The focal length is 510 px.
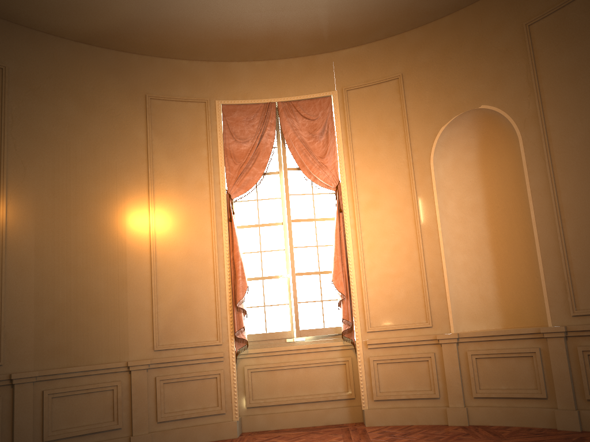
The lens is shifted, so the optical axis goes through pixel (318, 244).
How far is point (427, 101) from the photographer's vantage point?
5.55 metres

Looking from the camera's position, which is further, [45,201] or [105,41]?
[105,41]

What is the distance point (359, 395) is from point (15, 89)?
469 centimetres

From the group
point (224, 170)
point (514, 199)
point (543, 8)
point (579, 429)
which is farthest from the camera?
point (224, 170)

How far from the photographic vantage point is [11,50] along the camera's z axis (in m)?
4.97

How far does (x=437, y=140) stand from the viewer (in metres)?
5.45

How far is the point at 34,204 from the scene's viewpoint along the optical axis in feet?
16.0

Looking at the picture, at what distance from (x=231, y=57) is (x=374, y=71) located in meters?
1.67

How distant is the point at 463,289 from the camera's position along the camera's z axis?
17.7ft

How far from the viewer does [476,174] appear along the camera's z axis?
5.62 m

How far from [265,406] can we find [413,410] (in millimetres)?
1617

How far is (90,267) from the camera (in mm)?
5088

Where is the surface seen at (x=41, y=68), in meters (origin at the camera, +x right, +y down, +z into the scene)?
(-2.79, -1.77, 5.14)

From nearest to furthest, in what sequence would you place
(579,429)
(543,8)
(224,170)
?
1. (579,429)
2. (543,8)
3. (224,170)

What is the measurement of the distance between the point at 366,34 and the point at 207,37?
1760 millimetres

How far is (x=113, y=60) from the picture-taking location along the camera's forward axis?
5607 mm

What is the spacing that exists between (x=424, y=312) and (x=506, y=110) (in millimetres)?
2185

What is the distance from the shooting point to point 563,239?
456cm

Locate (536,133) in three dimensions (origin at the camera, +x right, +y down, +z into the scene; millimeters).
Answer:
(2047, -1043, 4807)

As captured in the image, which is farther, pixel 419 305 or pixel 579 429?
pixel 419 305

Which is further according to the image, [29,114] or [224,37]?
[224,37]

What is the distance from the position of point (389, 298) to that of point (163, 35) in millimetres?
3701

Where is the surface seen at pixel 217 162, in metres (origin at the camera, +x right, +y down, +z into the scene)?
(-1.15, -0.94, 5.83)
